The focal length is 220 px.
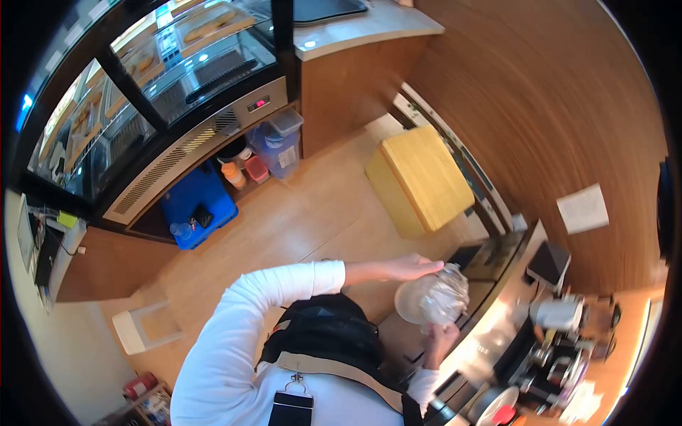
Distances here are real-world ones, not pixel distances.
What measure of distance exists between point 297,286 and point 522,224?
1285 millimetres

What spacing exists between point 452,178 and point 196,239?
4.710ft

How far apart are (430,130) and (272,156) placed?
0.90 meters

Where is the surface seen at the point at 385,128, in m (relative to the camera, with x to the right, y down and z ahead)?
(0.331, -0.610, 1.500)

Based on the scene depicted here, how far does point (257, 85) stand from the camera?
1.816ft

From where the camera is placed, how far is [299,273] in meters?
0.34

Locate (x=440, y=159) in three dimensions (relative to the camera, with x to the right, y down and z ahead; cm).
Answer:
(55.0, -28.9, 110.0)

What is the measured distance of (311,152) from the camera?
1.20 m

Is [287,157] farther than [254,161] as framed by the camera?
No

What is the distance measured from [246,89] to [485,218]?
151.7cm

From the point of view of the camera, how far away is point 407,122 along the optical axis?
4.454 ft

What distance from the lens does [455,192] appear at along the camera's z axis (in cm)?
108.1

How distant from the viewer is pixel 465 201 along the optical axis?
3.559 ft

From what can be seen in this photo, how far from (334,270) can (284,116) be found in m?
0.72

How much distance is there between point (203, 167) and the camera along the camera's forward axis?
1.01 meters

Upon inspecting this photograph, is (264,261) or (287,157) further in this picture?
(264,261)

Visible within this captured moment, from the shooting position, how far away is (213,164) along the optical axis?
3.386 feet

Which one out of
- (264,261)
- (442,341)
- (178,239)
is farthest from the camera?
(264,261)

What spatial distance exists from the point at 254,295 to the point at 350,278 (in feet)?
0.56

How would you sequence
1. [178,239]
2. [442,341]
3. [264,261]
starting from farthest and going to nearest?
[264,261]
[178,239]
[442,341]

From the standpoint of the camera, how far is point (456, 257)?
1807mm

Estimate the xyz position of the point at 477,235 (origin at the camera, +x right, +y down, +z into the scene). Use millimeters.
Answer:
(1061, 190, 1454)

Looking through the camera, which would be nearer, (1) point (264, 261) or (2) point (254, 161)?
(2) point (254, 161)
